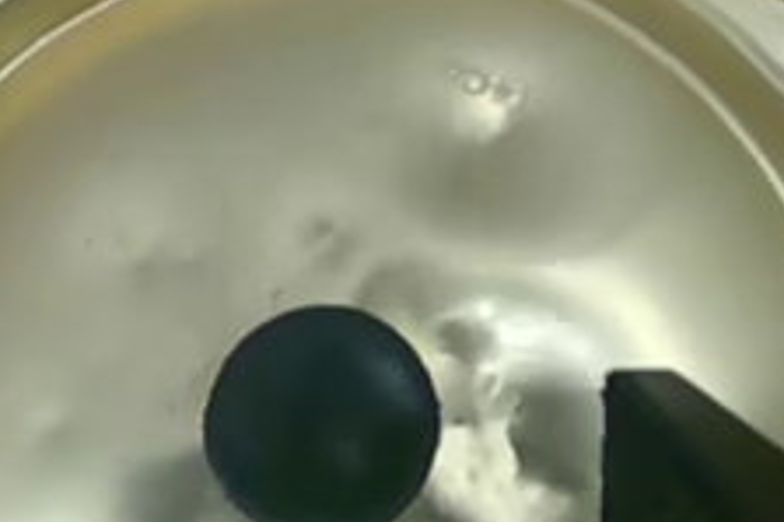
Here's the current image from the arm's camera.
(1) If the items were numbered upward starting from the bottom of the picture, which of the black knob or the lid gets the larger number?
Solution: the lid
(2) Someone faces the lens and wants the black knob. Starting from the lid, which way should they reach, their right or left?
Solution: right
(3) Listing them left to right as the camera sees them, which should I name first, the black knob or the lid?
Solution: the black knob
